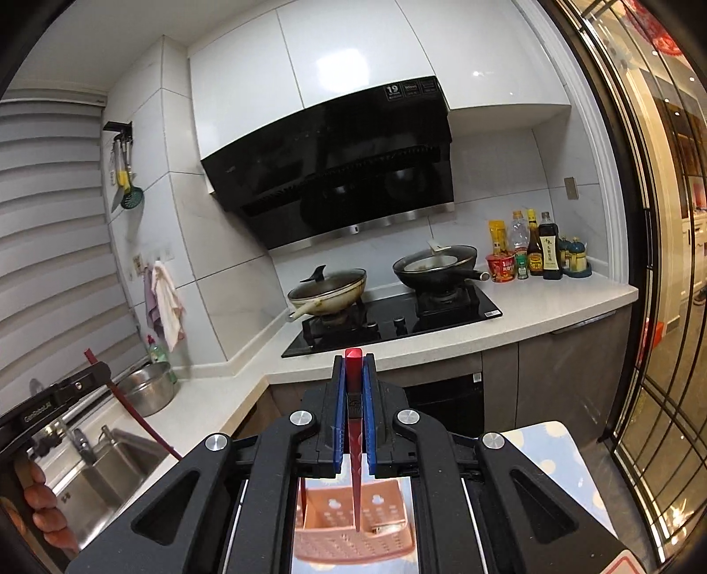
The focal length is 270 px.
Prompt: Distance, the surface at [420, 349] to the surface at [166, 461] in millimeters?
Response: That's roughly 744 millimeters.

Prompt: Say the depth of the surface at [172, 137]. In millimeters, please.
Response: About 700 millimeters.

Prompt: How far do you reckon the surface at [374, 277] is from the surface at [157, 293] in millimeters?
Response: Close to 944 millimeters.

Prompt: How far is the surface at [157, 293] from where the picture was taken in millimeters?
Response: About 777 millimeters.

